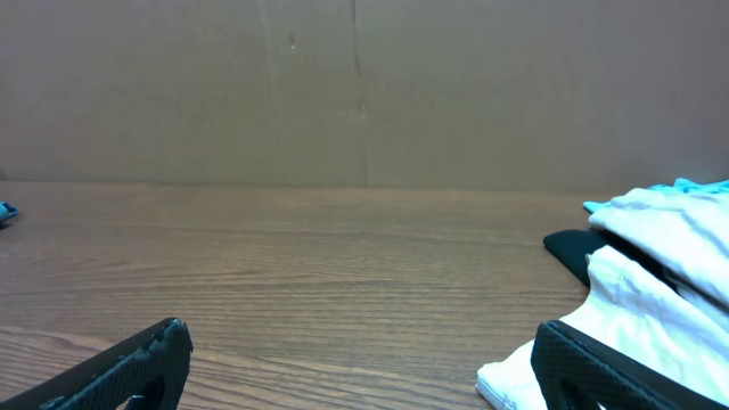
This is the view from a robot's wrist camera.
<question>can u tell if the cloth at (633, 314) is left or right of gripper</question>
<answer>I'd say right.</answer>
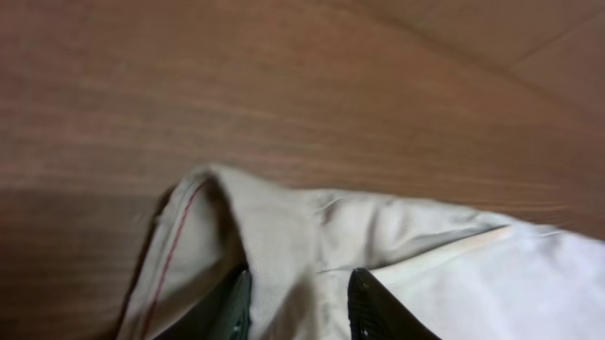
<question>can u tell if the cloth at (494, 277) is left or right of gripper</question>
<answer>I'd say right.</answer>
